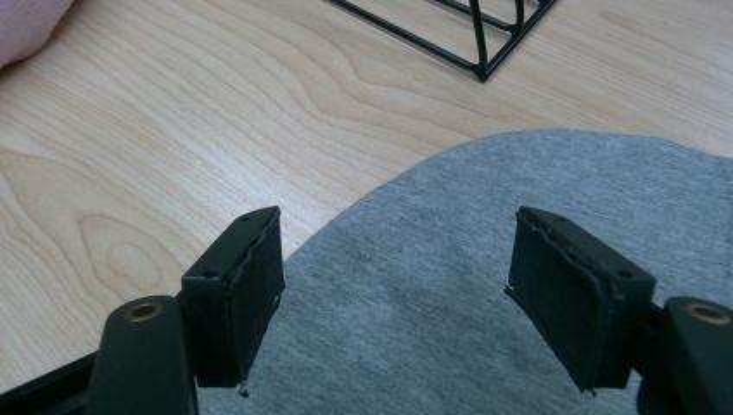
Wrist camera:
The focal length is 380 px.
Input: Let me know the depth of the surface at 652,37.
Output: approximately 17.9 cm
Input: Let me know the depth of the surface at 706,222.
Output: approximately 13.0 cm
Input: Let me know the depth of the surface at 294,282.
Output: approximately 12.4 cm
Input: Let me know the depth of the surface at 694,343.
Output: approximately 5.3 cm
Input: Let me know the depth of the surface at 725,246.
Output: approximately 12.6 cm
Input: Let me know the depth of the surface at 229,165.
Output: approximately 15.3 cm
